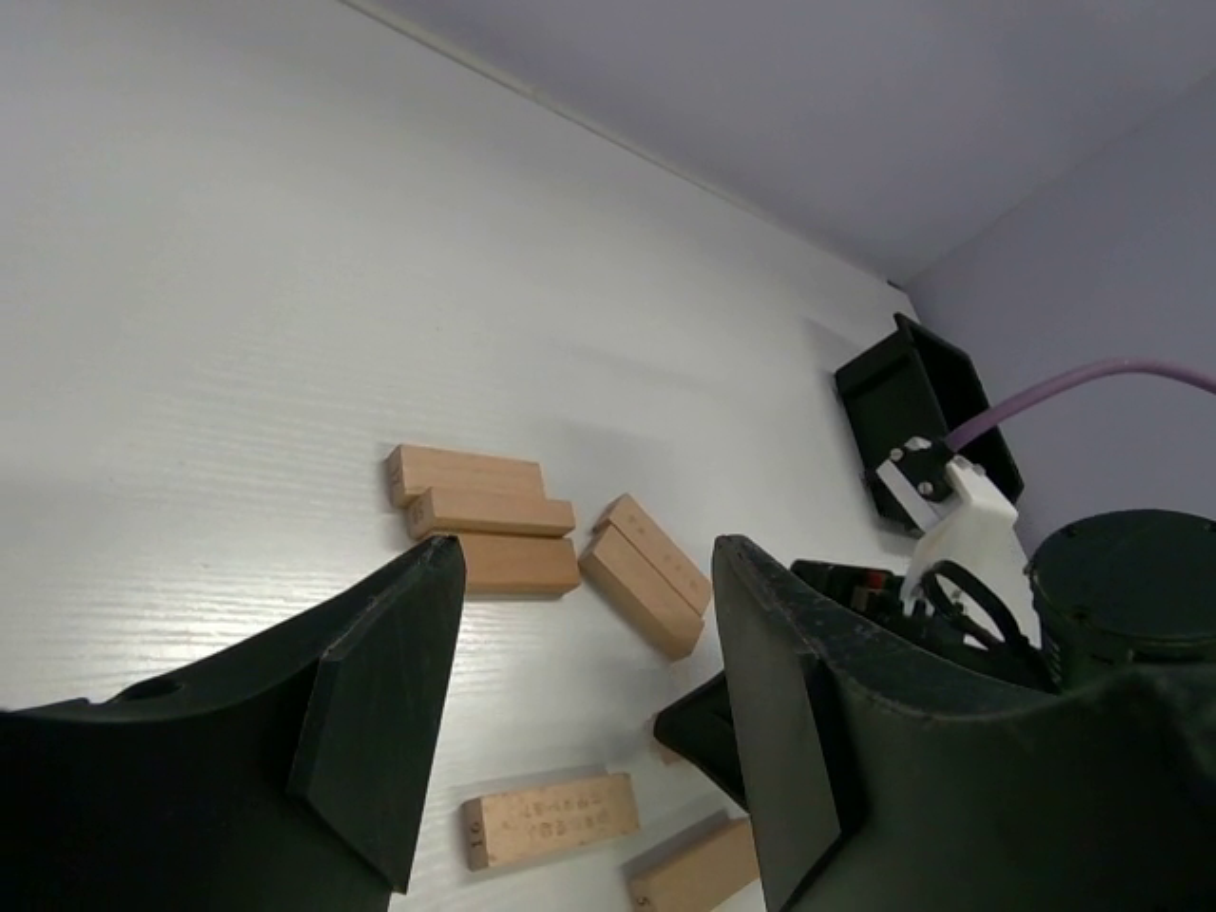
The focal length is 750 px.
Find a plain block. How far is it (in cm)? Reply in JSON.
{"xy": [445, 508], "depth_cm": 31.6}
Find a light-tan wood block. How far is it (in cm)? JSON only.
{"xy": [614, 565], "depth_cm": 37.6}
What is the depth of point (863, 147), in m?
0.704
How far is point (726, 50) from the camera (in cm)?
58.1
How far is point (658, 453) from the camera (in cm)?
46.2
